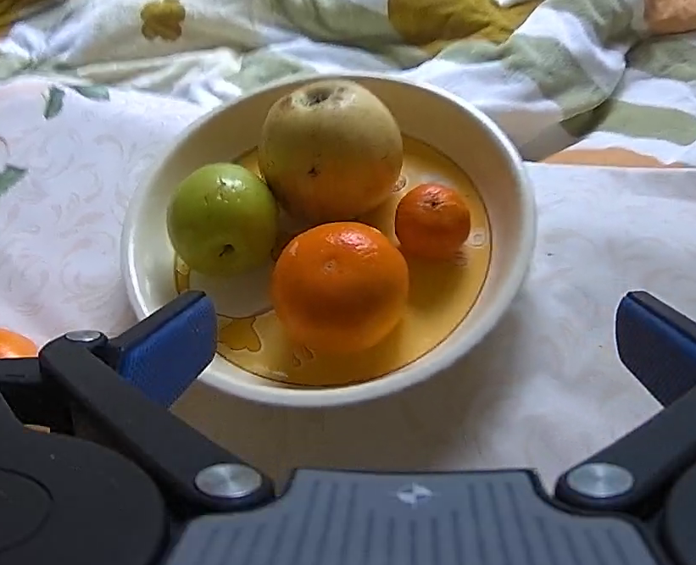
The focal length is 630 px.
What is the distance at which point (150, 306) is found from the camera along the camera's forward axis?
0.267 metres

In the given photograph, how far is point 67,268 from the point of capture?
1.056 ft

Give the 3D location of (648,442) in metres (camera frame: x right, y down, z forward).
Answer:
(0.034, 0.020, 0.066)

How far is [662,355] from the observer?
107 millimetres

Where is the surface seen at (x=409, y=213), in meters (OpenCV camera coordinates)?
(0.027, -0.031, 0.278)

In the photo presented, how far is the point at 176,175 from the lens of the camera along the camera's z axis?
31.6cm

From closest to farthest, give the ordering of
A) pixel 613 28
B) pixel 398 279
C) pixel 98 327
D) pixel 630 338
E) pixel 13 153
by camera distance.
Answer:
pixel 630 338 < pixel 398 279 < pixel 98 327 < pixel 13 153 < pixel 613 28

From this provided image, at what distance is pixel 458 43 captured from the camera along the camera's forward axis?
1.917 feet

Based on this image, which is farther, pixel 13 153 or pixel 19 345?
pixel 13 153

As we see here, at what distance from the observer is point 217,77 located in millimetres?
668

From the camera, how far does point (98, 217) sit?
1.116 feet

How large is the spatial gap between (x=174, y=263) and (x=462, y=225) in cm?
13.9

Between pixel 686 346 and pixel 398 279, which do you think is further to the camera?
pixel 398 279

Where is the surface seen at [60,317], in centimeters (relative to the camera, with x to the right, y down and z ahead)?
(-14.8, 2.4, 30.5)

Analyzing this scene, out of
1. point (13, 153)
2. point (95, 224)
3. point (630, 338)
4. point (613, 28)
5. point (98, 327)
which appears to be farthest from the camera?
point (613, 28)

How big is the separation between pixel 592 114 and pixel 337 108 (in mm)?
398

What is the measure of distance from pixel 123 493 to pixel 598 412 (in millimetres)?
228

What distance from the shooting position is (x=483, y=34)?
605 millimetres

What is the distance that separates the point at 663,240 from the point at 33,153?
0.382 metres

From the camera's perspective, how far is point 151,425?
0.243ft

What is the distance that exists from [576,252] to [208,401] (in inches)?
7.25

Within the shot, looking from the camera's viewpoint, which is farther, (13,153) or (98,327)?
(13,153)

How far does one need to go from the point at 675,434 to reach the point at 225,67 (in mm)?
689
